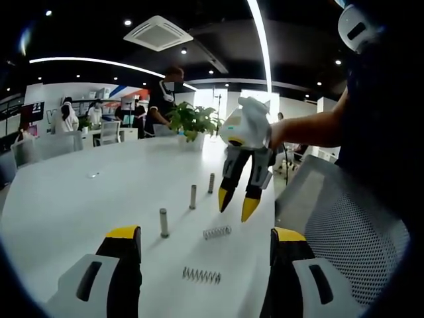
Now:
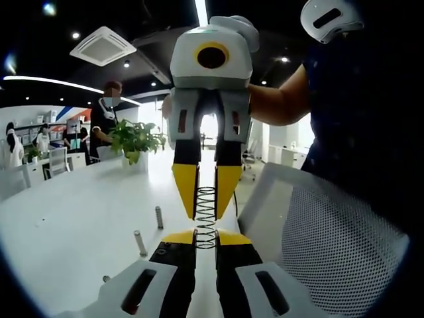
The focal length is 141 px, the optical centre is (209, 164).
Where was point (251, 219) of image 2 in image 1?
[286, 202]
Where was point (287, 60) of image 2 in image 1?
[340, 63]
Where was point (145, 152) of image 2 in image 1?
[202, 133]
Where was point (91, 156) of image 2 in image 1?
[146, 131]
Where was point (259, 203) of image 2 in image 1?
[295, 188]
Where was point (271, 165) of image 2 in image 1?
[309, 158]
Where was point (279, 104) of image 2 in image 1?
moved
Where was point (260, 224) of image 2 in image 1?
[292, 206]
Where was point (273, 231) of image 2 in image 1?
[301, 213]
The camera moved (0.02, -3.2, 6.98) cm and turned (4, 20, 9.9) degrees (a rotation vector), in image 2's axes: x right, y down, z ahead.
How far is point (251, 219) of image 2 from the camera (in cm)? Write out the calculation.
Match in image 1: (286, 202)
Lens distortion: too large to triangulate
Estimated depth ~ 31.3 cm
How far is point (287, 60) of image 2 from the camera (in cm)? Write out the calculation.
Match in image 1: (340, 63)
Lens distortion: too large to triangulate
Estimated depth ~ 241.4 cm
